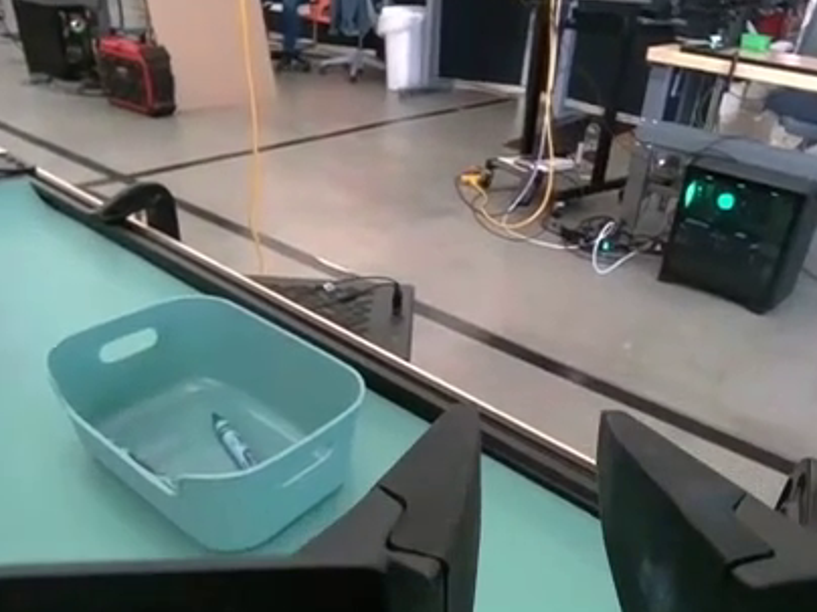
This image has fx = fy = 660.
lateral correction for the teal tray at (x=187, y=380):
Left
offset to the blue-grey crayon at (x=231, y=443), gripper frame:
6.0 inches left, then 5.2 inches down, then 8.7 inches forward
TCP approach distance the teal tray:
10.5 inches
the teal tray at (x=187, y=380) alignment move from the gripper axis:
7.7 inches left, then 4.6 inches down
